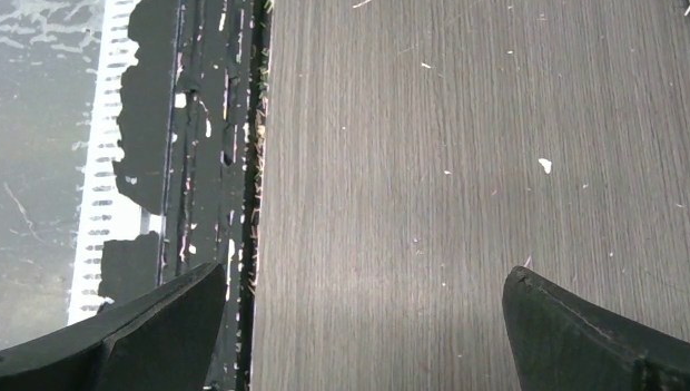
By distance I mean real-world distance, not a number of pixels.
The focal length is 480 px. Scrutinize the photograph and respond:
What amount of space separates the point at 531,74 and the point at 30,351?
31.6 centimetres

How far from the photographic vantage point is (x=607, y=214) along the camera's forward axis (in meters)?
0.288

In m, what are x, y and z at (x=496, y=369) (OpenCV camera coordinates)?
(0.092, 0.104, 0.280)

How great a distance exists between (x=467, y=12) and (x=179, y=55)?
21.7 cm

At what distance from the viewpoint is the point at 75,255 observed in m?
0.352

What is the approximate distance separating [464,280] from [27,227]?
31.9cm

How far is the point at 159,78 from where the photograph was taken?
14.74 inches

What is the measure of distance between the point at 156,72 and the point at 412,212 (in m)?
0.223

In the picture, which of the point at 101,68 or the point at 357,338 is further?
the point at 101,68

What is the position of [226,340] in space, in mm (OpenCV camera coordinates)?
(-78, 96, 318)

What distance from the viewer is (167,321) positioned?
110 millimetres

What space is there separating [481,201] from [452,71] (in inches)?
3.67

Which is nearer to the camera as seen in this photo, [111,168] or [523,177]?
[523,177]

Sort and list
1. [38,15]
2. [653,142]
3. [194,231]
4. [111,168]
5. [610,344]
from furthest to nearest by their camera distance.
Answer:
[38,15] → [111,168] → [194,231] → [653,142] → [610,344]

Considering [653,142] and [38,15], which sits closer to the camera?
[653,142]

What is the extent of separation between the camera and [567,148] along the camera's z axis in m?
0.303

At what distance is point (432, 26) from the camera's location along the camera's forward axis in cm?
34.4

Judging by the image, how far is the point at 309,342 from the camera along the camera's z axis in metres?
0.307

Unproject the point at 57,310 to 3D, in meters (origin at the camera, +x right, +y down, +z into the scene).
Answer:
(-0.203, 0.081, 0.344)

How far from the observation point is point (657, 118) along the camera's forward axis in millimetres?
296

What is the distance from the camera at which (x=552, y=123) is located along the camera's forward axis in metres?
0.309

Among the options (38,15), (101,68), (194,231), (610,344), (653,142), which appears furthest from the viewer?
(38,15)

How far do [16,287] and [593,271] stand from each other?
1.301ft
